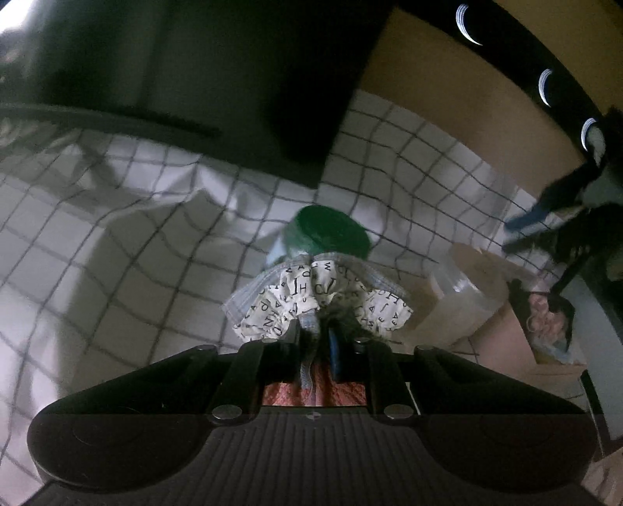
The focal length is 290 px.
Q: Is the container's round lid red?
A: No, the round lid is green.
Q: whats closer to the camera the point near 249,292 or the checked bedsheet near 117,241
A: the point near 249,292
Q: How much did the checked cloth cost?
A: The photo can't show what the cloth cost.
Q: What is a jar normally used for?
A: Storing things
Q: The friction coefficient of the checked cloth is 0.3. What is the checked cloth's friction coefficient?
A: 0.3
